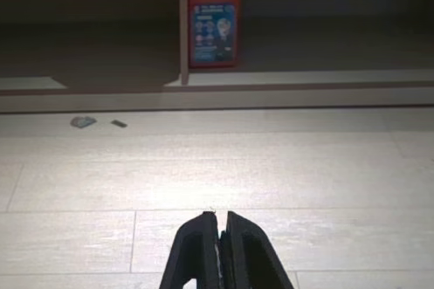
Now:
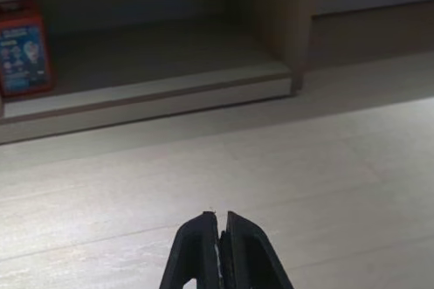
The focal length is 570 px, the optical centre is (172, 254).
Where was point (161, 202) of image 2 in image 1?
[321, 184]
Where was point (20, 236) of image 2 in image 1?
[185, 192]
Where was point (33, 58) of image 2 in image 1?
[224, 34]
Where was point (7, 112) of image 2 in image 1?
[190, 81]
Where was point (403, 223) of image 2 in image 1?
out of view
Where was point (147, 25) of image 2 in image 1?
[336, 18]
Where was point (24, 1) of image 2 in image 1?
out of view
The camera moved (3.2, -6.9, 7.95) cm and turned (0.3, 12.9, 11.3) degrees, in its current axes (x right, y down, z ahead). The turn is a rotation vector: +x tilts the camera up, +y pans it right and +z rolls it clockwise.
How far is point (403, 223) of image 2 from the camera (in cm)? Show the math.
Match in image 1: out of view, so can't triangulate
Depth by eye ≈ 118.2 cm
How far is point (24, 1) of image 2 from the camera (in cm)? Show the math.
Match in image 1: out of view, so can't triangulate
Depth by eye ≈ 143.9 cm
